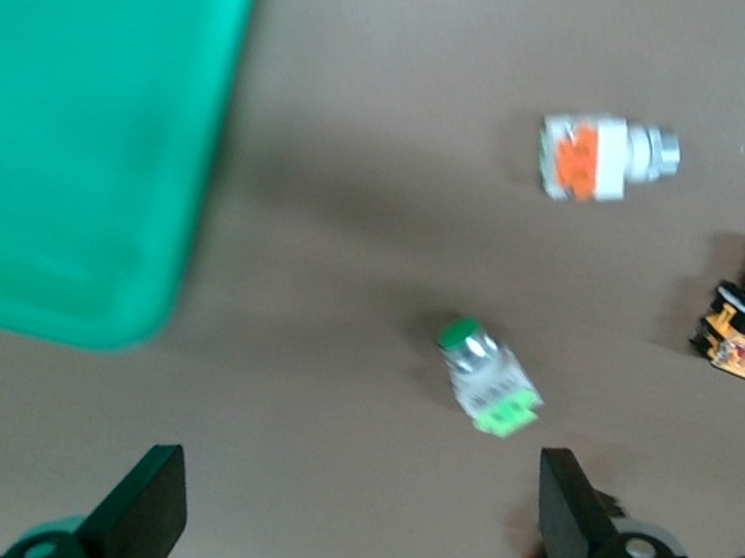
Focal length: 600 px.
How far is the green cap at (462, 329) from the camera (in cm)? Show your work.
Real size ≈ 2.3 cm
Edge pixels: (440, 342), (476, 322)
Apparent size = sqrt((476 - 440)^2 + (342 - 322)^2) = 41 px
Distance = focal length * real size / apparent size = 600 * 2.3 / 41 = 33.7 cm
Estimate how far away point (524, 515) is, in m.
0.388
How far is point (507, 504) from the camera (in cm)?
38.4
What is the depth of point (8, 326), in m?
0.287
